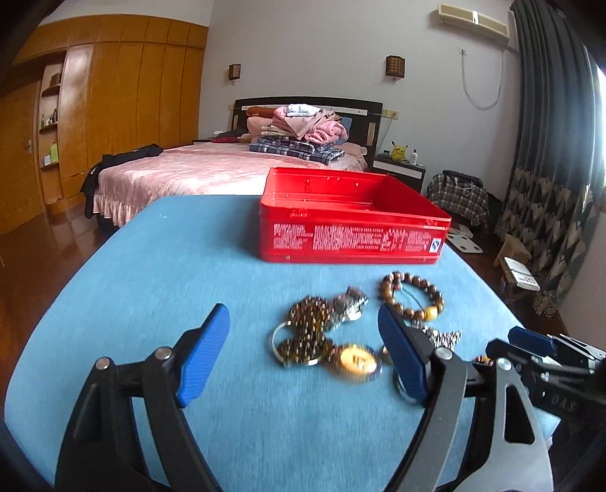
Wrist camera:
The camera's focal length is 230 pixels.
Guess how far the open red tin at (351, 226) is from the lens.
Answer:
9.8 inches.
In this picture, how far from the camera is the point at (310, 220)?
Answer:
9.5 inches.
How far is the point at (298, 174) from me, looking through this camera?
Answer:
17.1 inches.
Give me the range from the camera to the point at (196, 254).
Answer:
10.5 inches.
How far away does the point at (384, 168) sit from the point where this was shot?
Answer:
74.7 inches.
For this image, determine the depth of the blue cloth at (152, 283).
Answer:
8.2 inches.
Pick the farther one: the point at (489, 159) or the point at (266, 237).
Answer:
The point at (489, 159).
Depth reading at the point at (481, 207)?
Answer:
66.6 inches.
